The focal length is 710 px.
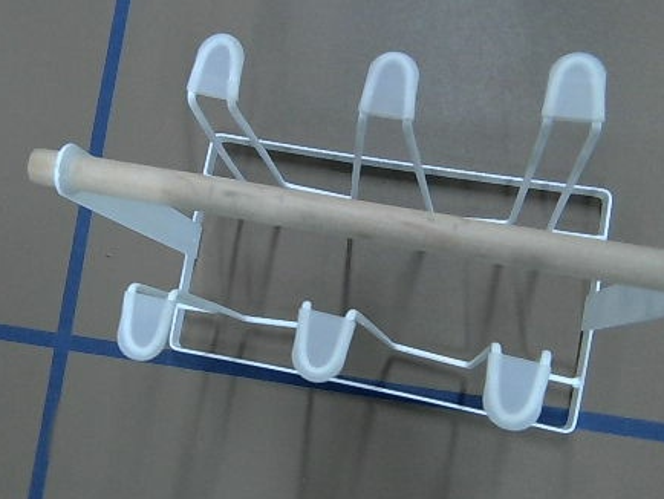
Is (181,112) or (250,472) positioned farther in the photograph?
(181,112)

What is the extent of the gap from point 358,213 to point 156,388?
0.23 metres

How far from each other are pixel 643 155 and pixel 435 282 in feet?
0.43

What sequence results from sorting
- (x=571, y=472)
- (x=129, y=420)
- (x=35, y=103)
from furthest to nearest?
1. (x=35, y=103)
2. (x=129, y=420)
3. (x=571, y=472)

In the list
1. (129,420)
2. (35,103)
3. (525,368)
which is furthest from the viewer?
(35,103)

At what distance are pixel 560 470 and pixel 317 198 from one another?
0.766 feet

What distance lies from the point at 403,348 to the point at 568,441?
0.10 meters

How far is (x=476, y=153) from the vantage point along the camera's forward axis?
415 millimetres

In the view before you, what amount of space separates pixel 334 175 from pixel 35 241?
0.640 feet

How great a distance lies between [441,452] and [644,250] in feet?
0.66

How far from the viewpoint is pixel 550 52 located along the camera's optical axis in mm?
418

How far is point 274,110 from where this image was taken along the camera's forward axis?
1.421 feet

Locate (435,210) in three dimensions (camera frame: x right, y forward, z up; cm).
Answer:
(5.9, 41.2, 2.2)

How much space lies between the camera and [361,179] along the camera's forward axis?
16.52 inches

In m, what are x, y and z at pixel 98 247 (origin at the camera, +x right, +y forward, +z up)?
(-0.146, 0.435, 0.002)

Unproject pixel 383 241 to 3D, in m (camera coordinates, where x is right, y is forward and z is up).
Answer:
(0.017, 0.245, 0.003)

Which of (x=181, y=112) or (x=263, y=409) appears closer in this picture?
(x=263, y=409)

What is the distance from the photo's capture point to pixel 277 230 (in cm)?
42.1

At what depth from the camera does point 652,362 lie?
388 millimetres

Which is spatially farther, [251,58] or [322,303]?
[251,58]

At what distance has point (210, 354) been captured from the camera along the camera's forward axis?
407mm

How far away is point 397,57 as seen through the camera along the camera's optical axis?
266 mm

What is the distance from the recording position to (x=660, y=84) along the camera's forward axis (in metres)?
0.41
